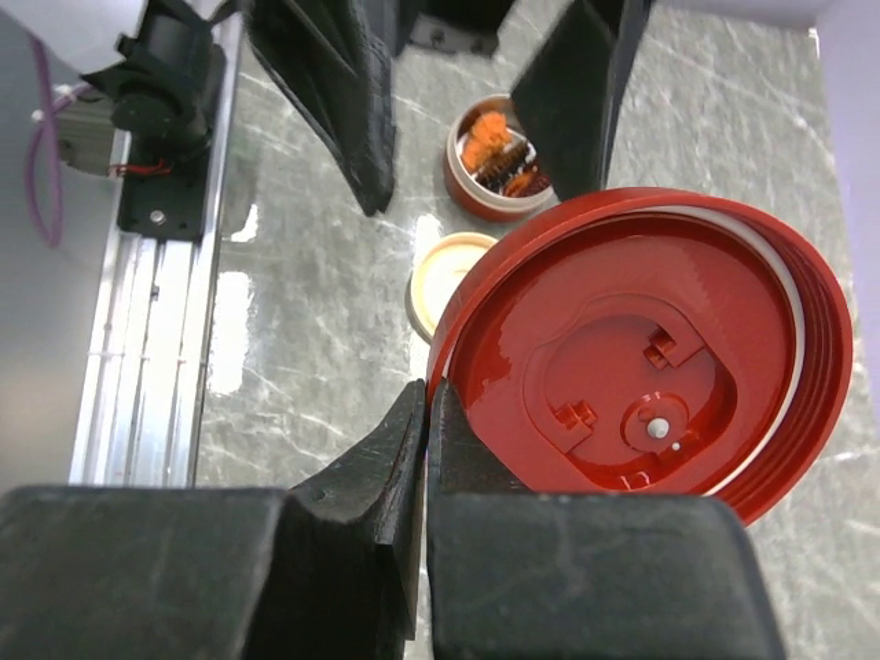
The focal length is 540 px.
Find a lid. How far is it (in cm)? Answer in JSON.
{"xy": [447, 261], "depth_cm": 52.4}
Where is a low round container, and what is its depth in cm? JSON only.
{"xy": [649, 340], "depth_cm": 15.1}
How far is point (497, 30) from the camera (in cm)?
22.6
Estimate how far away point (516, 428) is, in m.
0.16
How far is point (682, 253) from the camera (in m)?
0.14
